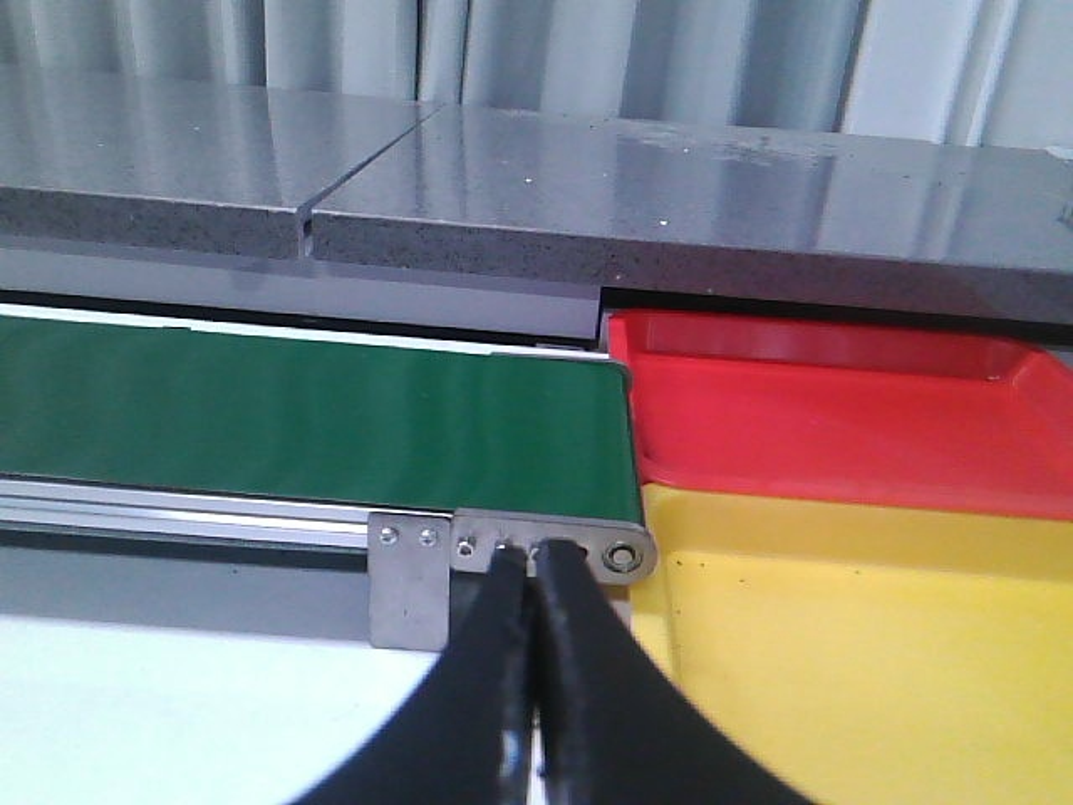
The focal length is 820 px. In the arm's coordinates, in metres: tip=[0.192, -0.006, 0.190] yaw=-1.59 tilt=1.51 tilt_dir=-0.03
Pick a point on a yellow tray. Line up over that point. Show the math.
Yellow tray: at (881, 649)
Spot straight below the gripper: below the image
Offset right in the image ≈ 0.150 m
Offset up in the image ≈ 0.191 m
Image right, in the arm's axes = (cos(yaw), sin(yaw)) = (cos(-1.59), sin(-1.59)) = (-0.019, -1.000)
Image up, in the arm's axes = (-sin(yaw), cos(yaw)) = (1.000, -0.019)
Move = offset right * image right + offset up * image up = 0.150 * (-0.019, -1.000) + 0.191 * (1.000, -0.019) = (0.188, -0.154) m
New position = tip + move = (0.192, -0.006) + (0.188, -0.154) = (0.380, -0.160) m
Length of the move = sqrt(0.188^2 + (-0.154)^2) = 0.243 m
Lined up before moving (within 0.02 m)? 0.243 >= 0.02, so no
